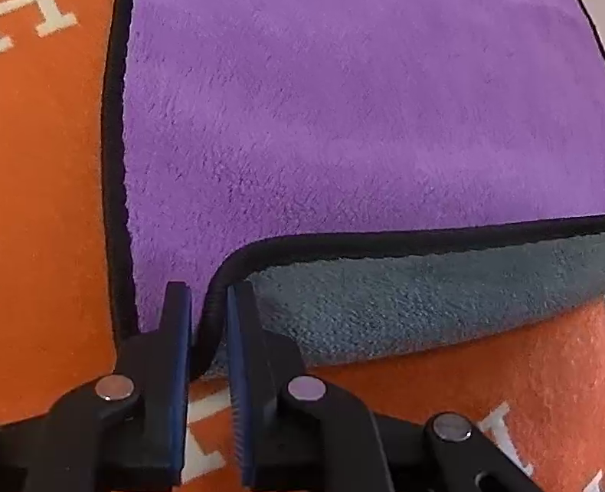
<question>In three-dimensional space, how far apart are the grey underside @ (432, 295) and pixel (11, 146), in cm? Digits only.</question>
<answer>15.6</answer>
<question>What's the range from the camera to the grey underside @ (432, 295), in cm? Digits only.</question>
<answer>15.4</answer>
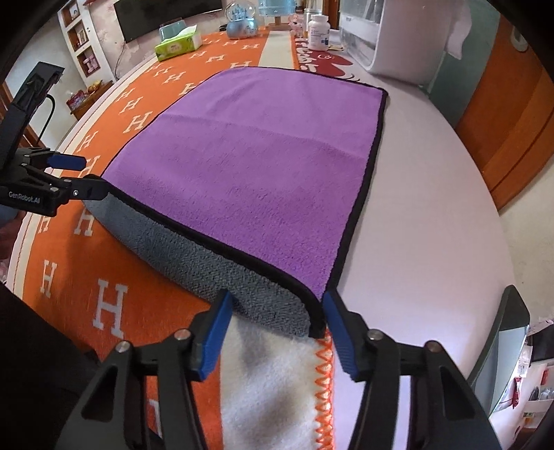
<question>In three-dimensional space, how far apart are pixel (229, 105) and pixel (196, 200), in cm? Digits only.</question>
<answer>15.2</answer>
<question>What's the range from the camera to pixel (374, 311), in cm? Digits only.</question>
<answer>13.2</answer>
